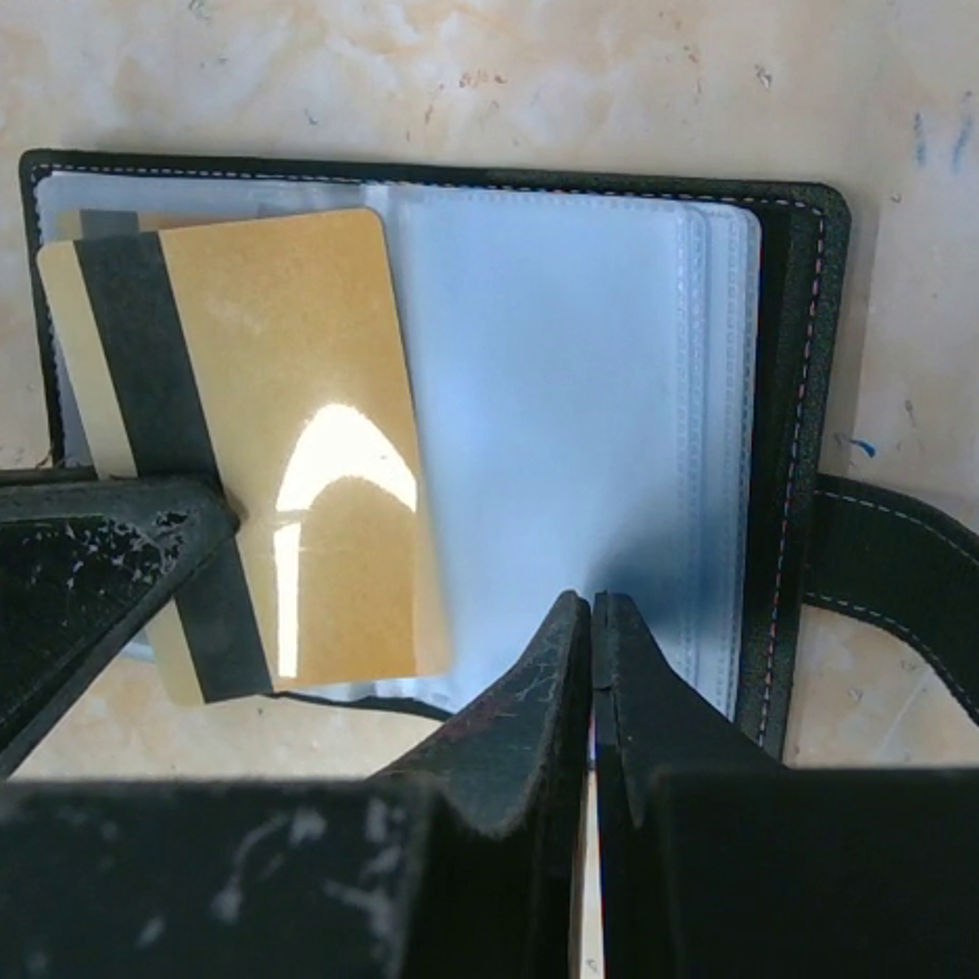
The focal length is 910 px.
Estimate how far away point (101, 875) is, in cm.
3.1
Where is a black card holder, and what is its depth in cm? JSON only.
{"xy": [858, 552], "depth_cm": 13.6}
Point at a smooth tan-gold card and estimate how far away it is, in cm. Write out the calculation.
Pixel: (226, 320)
Edges: (208, 224), (276, 685)
Size in pixels = √((276 − 208)² + (685 − 224)²) = 466 px
Real size ≈ 8.4 cm
Distance = focal length × real size / size in pixels = 910 × 8.4 / 466 = 16.4 cm
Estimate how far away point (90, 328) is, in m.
0.149
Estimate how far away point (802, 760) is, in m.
0.152
